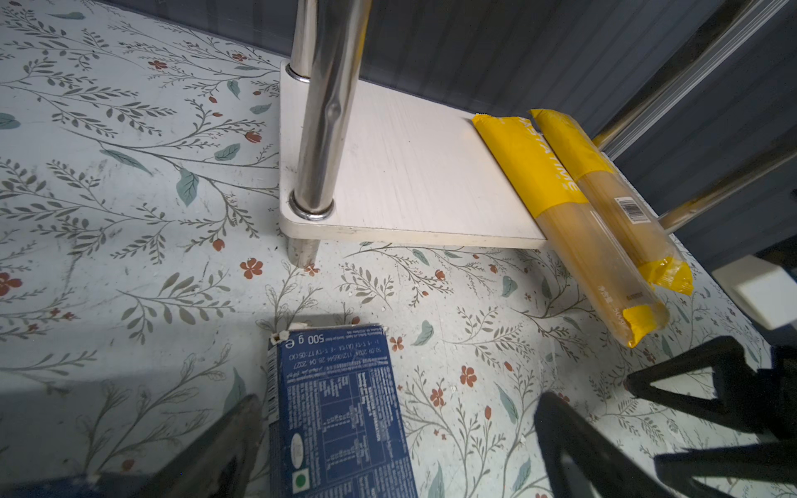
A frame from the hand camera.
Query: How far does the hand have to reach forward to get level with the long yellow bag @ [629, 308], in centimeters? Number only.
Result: 11.8
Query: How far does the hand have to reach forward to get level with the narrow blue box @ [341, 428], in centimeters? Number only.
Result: 3.5
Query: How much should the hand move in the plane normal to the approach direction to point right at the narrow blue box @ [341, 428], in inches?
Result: left 1.3, down 2.6
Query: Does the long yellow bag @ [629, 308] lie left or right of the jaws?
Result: right
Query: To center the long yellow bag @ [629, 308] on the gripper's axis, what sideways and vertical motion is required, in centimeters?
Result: right 18.7, down 5.4
